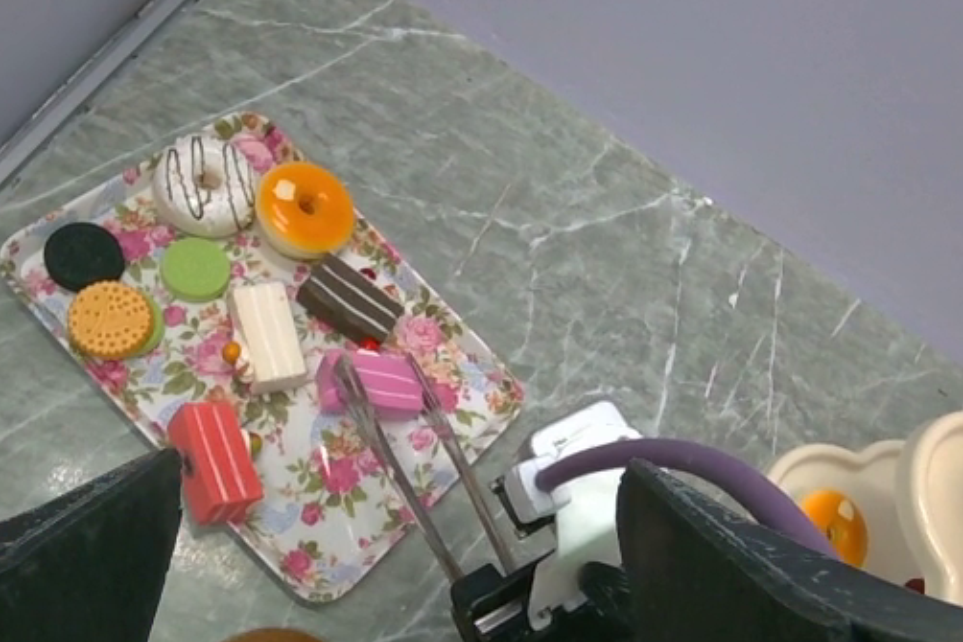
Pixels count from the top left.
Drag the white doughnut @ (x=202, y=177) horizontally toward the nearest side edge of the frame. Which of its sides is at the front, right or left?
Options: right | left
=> left
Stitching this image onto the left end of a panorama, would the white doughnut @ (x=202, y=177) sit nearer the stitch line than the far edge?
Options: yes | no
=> no
